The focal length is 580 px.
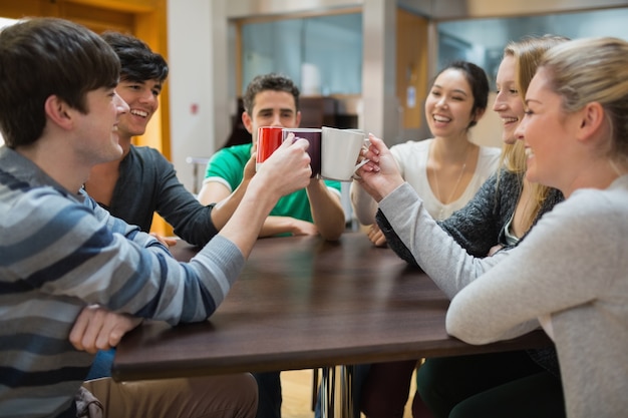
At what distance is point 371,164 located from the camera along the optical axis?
4.06 feet

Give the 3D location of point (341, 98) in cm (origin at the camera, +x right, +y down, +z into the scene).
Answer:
(19, -78, 411)

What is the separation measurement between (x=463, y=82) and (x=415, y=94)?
6.64 feet

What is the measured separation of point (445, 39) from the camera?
4.16 m

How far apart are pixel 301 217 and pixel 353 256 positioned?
25.8 inches

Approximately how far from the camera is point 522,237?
129cm

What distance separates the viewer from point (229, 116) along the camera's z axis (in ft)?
14.4

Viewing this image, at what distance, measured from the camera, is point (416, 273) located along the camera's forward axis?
1321 mm

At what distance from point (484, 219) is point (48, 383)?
3.36ft

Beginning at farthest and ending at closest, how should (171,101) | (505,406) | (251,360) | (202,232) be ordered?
(171,101), (202,232), (505,406), (251,360)

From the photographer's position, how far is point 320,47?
4.36 meters

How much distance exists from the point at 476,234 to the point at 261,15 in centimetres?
331

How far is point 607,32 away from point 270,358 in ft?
11.8

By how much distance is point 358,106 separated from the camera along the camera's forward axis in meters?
4.02

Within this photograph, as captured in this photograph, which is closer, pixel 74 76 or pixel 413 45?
pixel 74 76

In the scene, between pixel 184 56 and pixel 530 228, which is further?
pixel 184 56

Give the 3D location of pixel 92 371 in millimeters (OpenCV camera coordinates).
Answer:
(-482, 354, 1275)

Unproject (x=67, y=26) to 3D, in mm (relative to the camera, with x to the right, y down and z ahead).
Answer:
(-389, -288, 923)

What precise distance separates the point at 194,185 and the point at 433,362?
2981 mm

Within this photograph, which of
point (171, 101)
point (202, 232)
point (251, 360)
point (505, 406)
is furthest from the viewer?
point (171, 101)

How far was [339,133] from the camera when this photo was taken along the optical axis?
1.21 metres

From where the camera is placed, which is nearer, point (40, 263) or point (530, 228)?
point (40, 263)

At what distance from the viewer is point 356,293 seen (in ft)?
3.74
